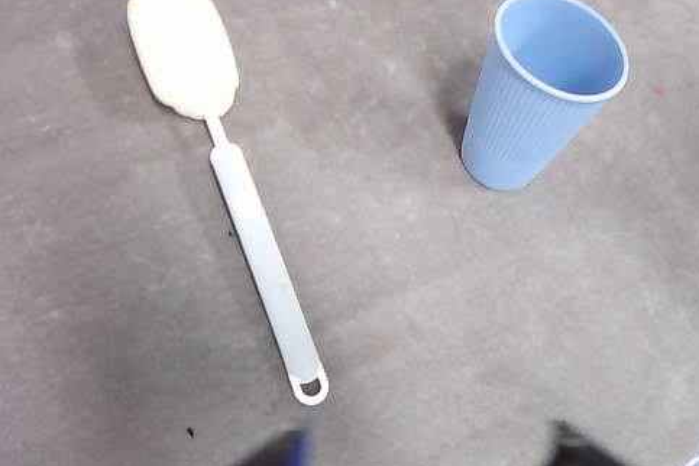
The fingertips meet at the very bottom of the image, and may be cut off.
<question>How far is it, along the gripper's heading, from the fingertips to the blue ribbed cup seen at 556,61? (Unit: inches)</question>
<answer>about 13.6 inches</answer>
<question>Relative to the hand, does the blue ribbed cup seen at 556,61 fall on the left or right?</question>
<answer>right</answer>
